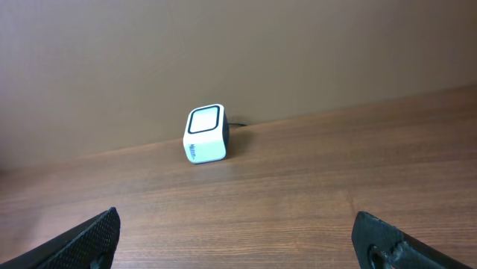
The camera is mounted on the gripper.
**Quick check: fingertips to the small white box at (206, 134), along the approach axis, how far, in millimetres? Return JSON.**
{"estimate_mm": 387}

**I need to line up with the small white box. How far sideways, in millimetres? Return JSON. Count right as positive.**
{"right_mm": -66}

